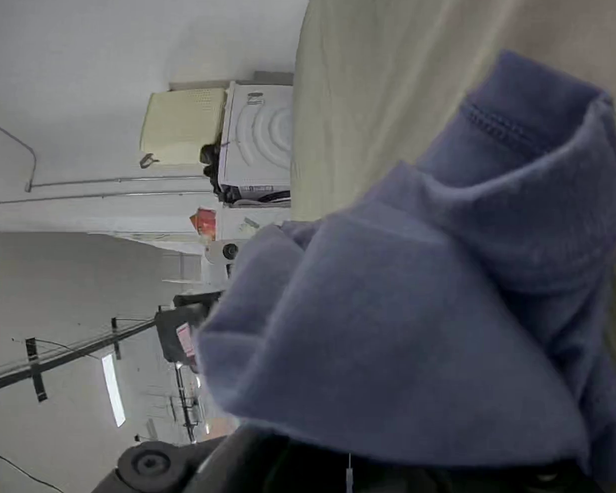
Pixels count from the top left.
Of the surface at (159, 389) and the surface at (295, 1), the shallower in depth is the surface at (295, 1).
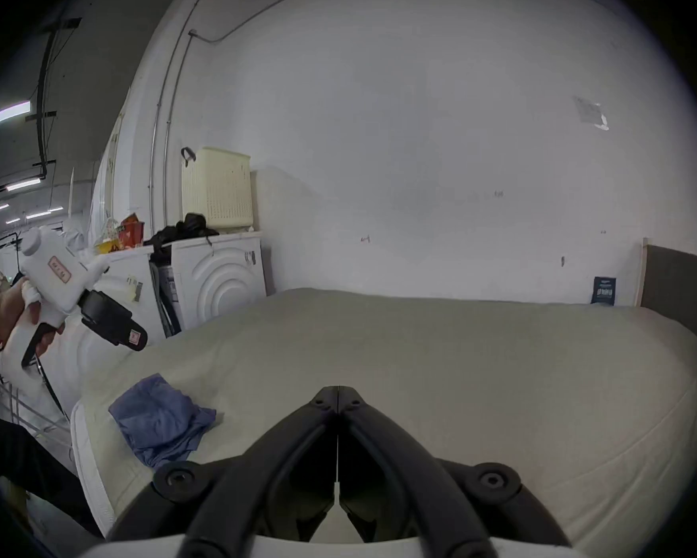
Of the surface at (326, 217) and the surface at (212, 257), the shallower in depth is the surface at (212, 257).
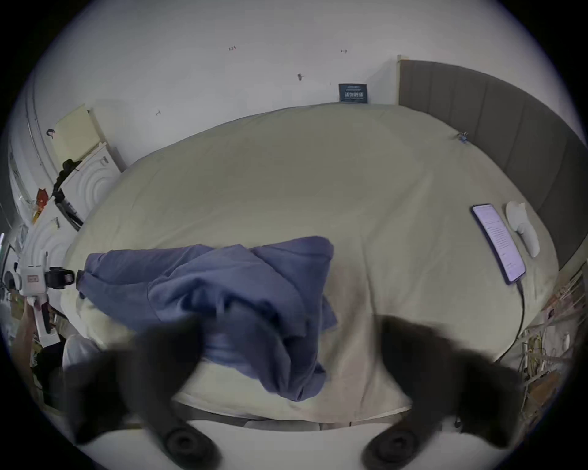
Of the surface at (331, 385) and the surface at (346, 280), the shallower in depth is the surface at (331, 385).
